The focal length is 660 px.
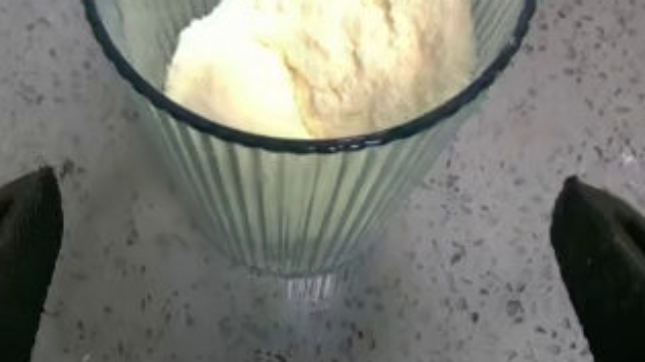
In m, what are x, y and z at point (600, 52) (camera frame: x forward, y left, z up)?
(0.249, -0.097, 0.045)

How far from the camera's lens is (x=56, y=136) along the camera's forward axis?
0.728 ft

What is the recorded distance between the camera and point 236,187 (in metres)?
0.13

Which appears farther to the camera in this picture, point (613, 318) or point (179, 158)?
point (179, 158)

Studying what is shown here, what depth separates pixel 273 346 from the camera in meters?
0.20

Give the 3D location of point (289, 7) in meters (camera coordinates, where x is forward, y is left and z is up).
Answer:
(0.169, 0.009, 0.043)

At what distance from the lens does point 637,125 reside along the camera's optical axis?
0.783 feet

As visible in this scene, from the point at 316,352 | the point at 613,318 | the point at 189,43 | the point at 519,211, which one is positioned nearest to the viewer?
the point at 613,318

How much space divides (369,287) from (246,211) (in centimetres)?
7.9

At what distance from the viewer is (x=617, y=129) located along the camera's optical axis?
0.24m

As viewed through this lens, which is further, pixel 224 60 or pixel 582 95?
pixel 582 95

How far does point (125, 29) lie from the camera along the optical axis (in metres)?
0.13

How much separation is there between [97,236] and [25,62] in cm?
7.4

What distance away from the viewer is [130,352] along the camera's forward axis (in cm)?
19.5

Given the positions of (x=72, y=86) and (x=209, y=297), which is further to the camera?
(x=72, y=86)

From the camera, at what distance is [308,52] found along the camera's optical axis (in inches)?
6.57

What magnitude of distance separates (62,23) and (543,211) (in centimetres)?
18.2

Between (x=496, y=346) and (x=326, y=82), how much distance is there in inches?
3.92

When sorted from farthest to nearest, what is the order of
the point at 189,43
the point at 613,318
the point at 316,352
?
the point at 316,352, the point at 189,43, the point at 613,318

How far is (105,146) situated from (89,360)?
7.3 cm

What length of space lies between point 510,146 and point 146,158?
0.12 metres

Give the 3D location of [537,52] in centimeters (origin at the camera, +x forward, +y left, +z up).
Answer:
(24.7, -7.5, 4.5)

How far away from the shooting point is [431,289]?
0.692 feet
